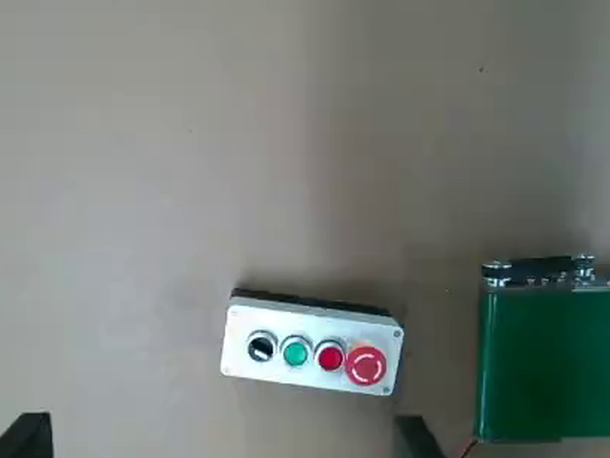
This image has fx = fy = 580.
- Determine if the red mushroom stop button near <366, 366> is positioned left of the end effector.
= No.
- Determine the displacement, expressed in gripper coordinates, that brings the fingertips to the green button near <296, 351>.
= 1.5in to the right, 4.2in down and 15.0in forward.
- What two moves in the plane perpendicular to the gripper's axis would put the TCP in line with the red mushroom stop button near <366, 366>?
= 4.1in to the right and 4.7in down.
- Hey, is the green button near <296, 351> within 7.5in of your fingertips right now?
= No.
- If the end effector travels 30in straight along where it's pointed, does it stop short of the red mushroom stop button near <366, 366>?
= No.
